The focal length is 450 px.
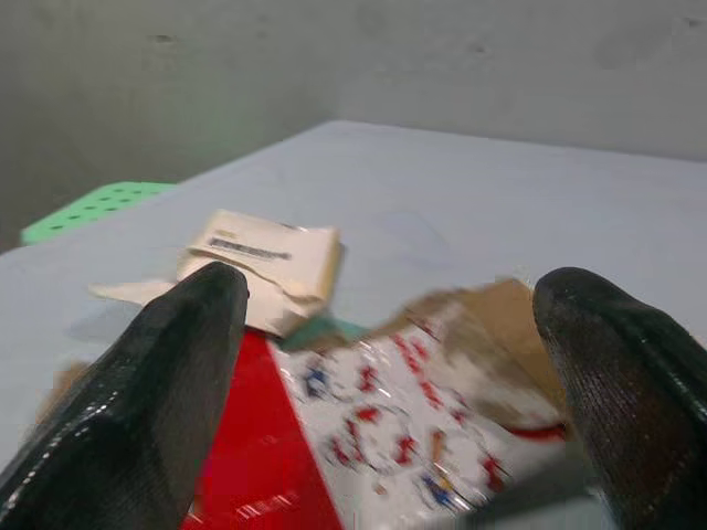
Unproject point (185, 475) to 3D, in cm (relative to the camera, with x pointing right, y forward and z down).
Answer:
(-2.6, 7.0, 3.4)

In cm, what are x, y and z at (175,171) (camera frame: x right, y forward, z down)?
(-36.7, 92.6, -18.4)

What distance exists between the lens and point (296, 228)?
0.34 metres

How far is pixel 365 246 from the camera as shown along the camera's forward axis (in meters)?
0.34

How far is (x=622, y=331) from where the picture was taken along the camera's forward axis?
71mm

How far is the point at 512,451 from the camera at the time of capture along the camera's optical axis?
0.542ft

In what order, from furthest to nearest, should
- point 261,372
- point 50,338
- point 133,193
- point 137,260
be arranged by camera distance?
point 133,193
point 137,260
point 50,338
point 261,372

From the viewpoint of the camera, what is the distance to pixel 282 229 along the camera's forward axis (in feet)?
1.09

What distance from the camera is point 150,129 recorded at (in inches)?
35.61

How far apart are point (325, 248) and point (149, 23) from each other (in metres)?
0.75

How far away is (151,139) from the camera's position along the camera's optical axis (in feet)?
3.00

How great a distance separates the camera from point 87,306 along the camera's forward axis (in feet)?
0.89

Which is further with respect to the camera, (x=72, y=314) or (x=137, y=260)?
(x=137, y=260)

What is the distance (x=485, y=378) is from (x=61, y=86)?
1.10 meters

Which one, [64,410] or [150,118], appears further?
[150,118]

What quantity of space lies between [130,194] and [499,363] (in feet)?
2.58

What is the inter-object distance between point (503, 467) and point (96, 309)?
23.6cm
